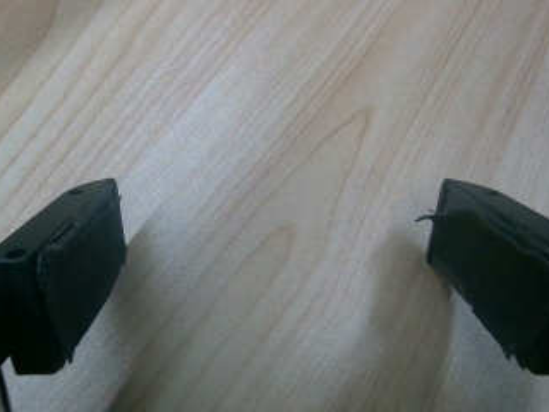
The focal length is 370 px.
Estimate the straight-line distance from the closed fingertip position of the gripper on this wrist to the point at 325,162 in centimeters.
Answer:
2.0

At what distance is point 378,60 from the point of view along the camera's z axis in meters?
0.13

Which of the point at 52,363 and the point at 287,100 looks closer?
the point at 52,363

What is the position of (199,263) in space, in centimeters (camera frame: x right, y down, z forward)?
(-2.0, 1.5, 9.8)

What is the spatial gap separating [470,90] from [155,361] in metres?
0.13

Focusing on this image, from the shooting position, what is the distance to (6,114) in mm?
114

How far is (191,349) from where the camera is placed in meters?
0.09

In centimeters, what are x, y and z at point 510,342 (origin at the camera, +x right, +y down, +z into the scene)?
(4.0, 2.3, 6.6)

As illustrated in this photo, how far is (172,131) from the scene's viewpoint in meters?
0.12

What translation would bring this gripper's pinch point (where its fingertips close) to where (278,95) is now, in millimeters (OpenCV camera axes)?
(-1, -38, 11)

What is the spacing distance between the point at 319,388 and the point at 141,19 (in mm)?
135

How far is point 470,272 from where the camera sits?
2.95 inches

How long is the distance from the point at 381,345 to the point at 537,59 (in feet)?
0.38

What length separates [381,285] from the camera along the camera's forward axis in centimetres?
9.9

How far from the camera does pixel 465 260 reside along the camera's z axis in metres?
0.08

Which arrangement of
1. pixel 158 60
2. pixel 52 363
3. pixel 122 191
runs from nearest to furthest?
pixel 52 363 → pixel 122 191 → pixel 158 60

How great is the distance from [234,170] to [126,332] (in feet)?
0.17

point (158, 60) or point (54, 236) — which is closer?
point (54, 236)

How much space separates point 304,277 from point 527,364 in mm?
49

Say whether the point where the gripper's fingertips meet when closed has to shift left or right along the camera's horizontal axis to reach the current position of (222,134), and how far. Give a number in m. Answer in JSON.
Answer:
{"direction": "left", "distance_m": 0.018}

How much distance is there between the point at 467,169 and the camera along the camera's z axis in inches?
4.55

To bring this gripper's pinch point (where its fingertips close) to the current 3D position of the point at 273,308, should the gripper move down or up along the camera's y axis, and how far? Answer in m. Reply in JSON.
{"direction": "down", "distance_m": 0.024}

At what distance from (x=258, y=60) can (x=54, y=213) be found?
0.09 metres

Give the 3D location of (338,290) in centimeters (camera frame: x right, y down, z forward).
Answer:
(1.6, 2.2, 9.8)

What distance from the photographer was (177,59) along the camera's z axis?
127 mm

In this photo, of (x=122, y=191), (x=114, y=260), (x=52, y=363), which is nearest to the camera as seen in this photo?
(x=52, y=363)

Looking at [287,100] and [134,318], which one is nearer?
[134,318]
